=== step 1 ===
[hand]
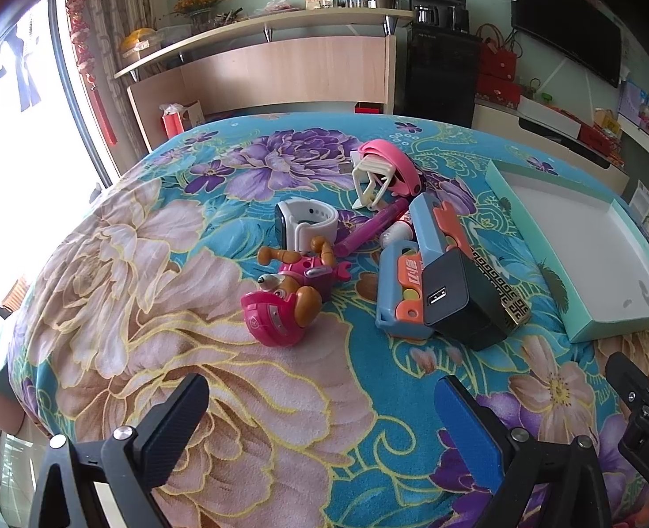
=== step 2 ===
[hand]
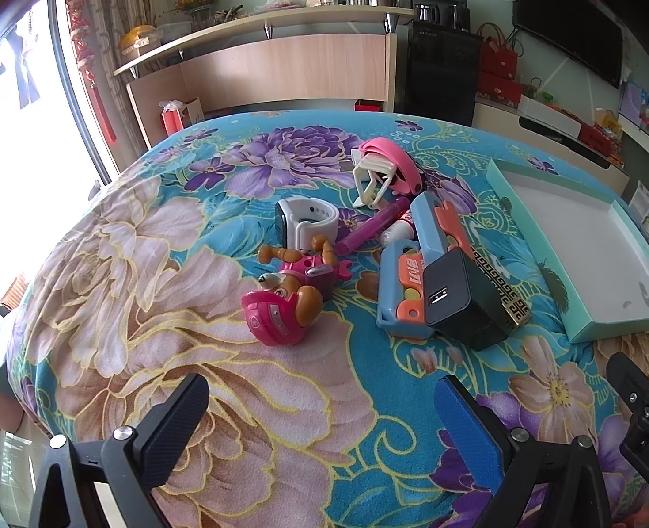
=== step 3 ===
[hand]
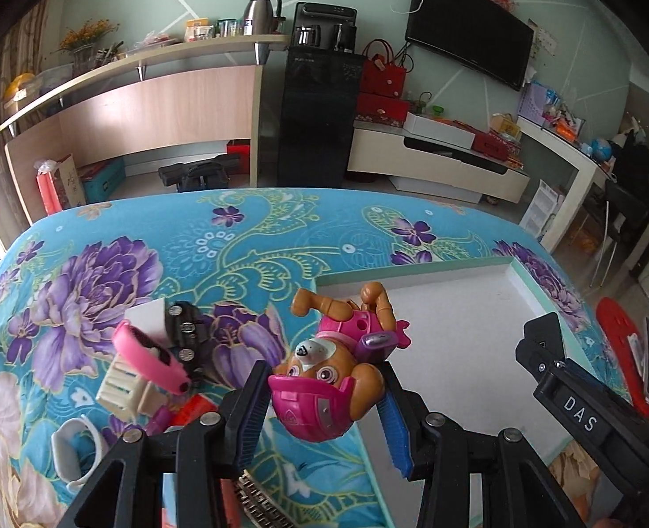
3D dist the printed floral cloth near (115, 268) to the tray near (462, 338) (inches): 15
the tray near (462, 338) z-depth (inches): 9
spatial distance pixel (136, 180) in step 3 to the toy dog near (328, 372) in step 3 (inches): 68
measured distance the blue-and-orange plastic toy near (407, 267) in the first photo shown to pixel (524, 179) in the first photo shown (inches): 10
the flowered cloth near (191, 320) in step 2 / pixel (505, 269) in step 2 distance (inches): 10
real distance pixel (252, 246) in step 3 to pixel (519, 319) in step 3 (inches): 13
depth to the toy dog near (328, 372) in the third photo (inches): 4
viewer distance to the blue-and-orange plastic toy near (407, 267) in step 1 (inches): 7
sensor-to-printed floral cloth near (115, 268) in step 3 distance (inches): 10
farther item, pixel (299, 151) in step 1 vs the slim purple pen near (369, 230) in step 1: pixel (299, 151) in step 1
